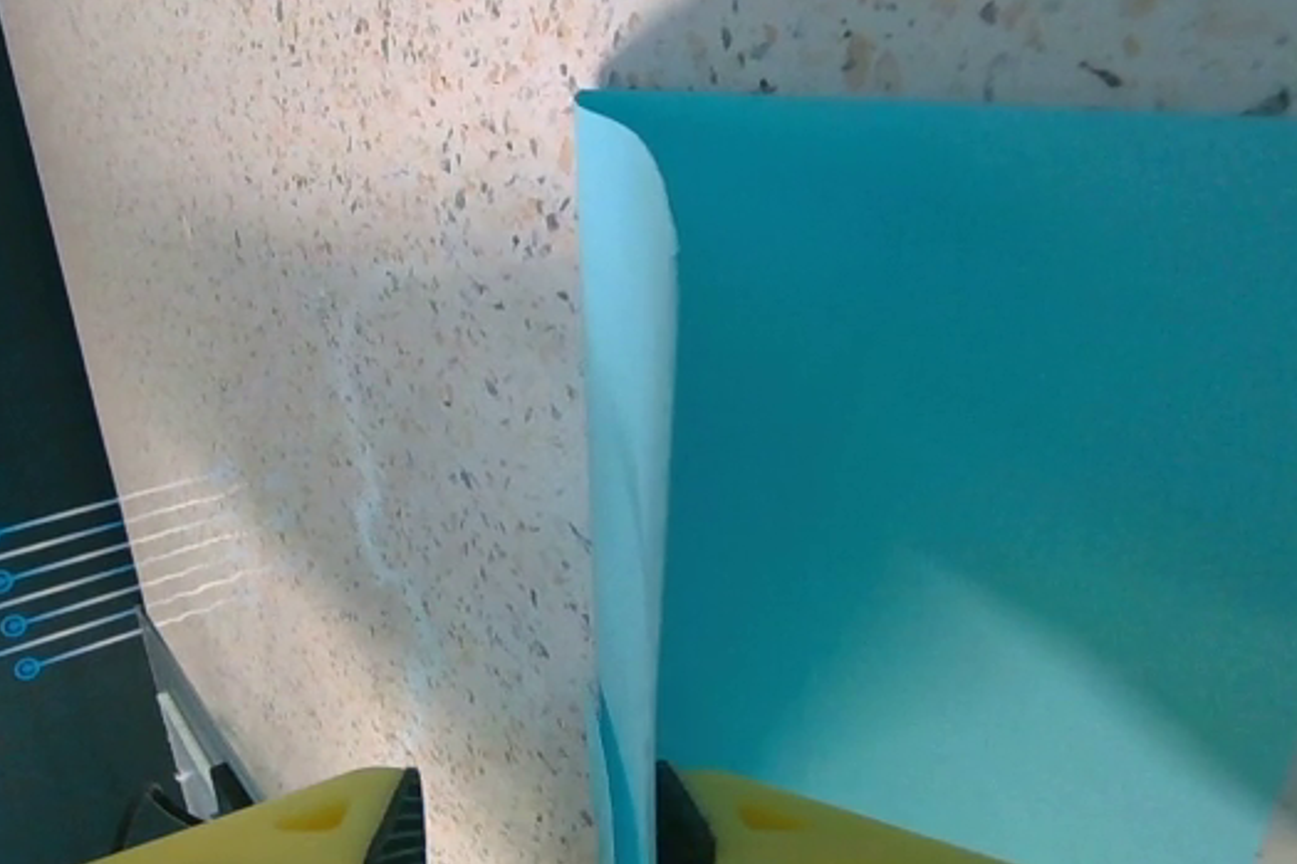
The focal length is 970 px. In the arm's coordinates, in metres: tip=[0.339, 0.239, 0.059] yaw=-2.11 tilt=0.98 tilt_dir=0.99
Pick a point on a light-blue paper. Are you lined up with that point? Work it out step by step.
Light-blue paper: pixel (951, 380)
Where the gripper would land if it went straight down: (862, 646)
Gap right in the picture ≈ 0.006 m
Gap up in the picture ≈ 0.035 m
Picture right, in the arm's axes = (cos(yaw), sin(yaw)) = (cos(-2.11), sin(-2.11)) = (-0.513, -0.858)
Picture up, in the arm's axes = (-sin(yaw), cos(yaw)) = (0.858, -0.513)
Move = gap right × picture right + gap up × picture up = 0.006 × (-0.513, -0.858) + 0.035 × (0.858, -0.513) = (0.027, -0.023) m
Goal = tip + move = (0.339, 0.239) + (0.027, -0.023) = (0.366, 0.216) m
Distance to move = √(0.027² + (-0.023)²) = 0.035 m
Lined up (within 0.02 m)? 0.035 ≥ 0.02, so no
